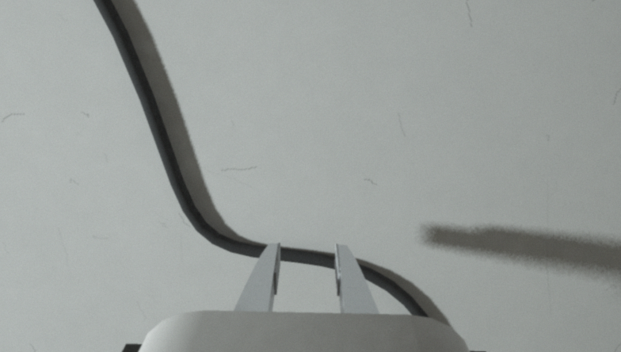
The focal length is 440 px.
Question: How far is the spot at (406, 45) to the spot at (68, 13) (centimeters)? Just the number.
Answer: 12.9

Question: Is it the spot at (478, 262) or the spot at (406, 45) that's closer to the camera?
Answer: spot at (406, 45)

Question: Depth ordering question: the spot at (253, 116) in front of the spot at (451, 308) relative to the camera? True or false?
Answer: True

